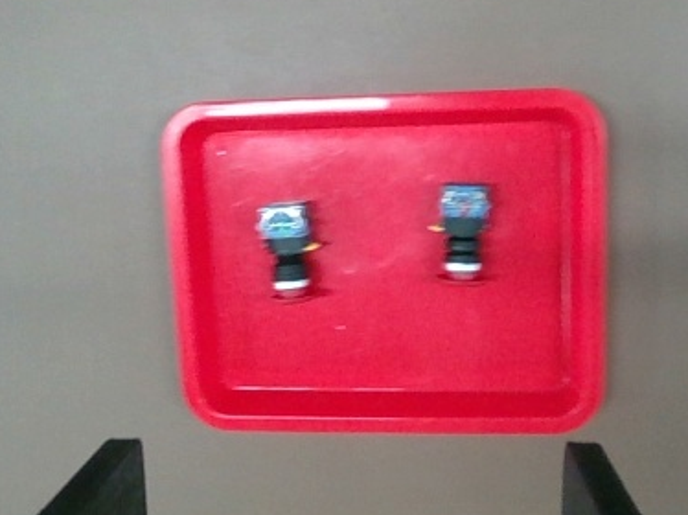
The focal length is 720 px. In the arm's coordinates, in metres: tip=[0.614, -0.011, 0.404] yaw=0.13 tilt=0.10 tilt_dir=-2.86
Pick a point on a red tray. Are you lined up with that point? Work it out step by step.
Red tray: at (396, 346)
Spot straight below the gripper: (437, 239)
Offset right in the picture: about -0.036 m
Offset up in the picture: about -0.089 m
Picture right, in the arm's axes = (cos(yaw), sin(yaw)) = (cos(0.13), sin(0.13)) = (0.992, 0.130)
Picture up, in the arm's axes = (-sin(yaw), cos(yaw)) = (-0.130, 0.992)
Move = offset right * picture right + offset up * picture up = -0.036 * (0.992, 0.130) + (-0.089) * (-0.130, 0.992) = (-0.024, -0.093) m
Goal = tip + move = (0.614, -0.011) + (-0.024, -0.093) = (0.590, -0.104) m
Length of the move = sqrt((-0.024)^2 + (-0.093)^2) = 0.096 m
Lined up (within 0.02 m)? 0.096 >= 0.02, so no
